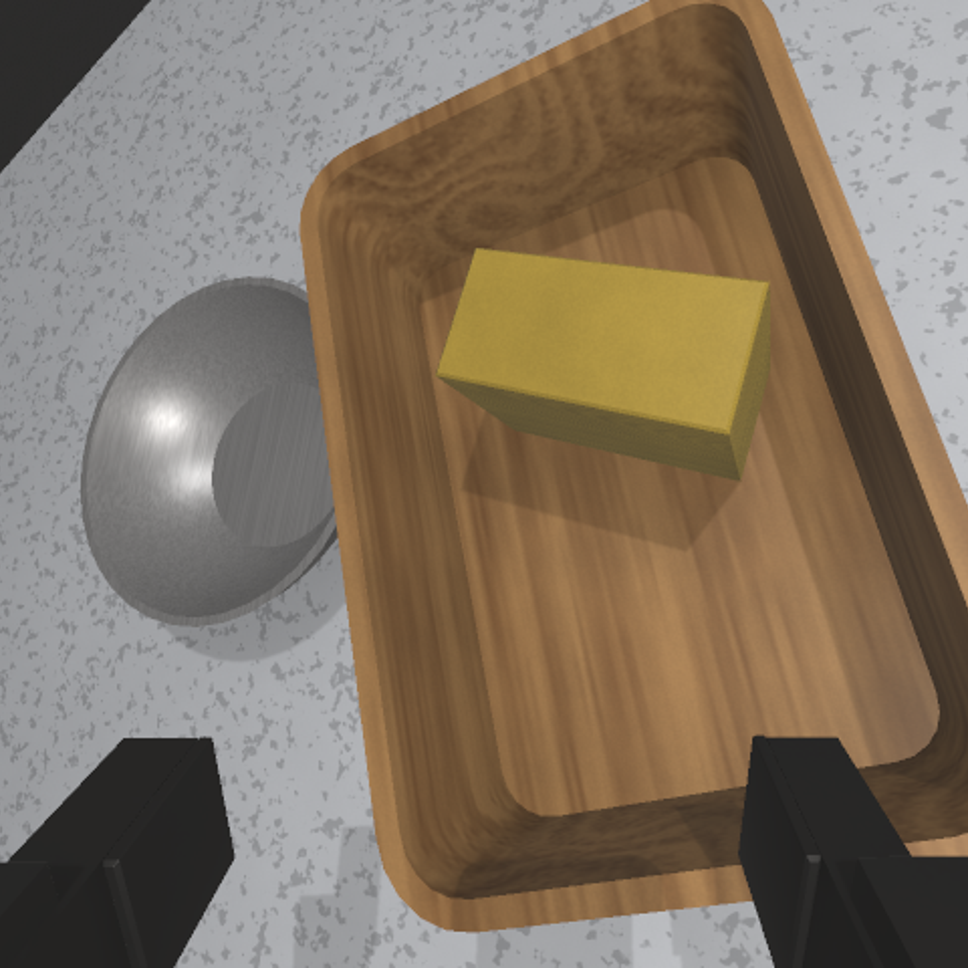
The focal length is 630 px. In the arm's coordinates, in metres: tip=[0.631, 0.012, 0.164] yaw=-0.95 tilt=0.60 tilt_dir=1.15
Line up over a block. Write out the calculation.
Block: at (614, 355)
Spot straight below the gripper: (621, 707)
Offset right in the picture ≈ 0.013 m
Offset up in the picture ≈ 0.087 m
Picture right, in the arm's axes = (cos(yaw), sin(yaw)) = (cos(-0.95), sin(-0.95)) = (0.582, -0.813)
Picture up, in the arm's axes = (-sin(yaw), cos(yaw)) = (0.813, 0.582)
Move = offset right × picture right + offset up × picture up = 0.013 × (0.582, -0.813) + 0.087 × (0.813, 0.582) = (0.078, 0.040) m
New position = tip + move = (0.631, 0.012) + (0.078, 0.040) = (0.709, 0.052) m
Distance to move = √(0.078² + 0.040²) = 0.088 m
Lined up to begin with (within 0.02 m)? 0.088 ≥ 0.02, so no
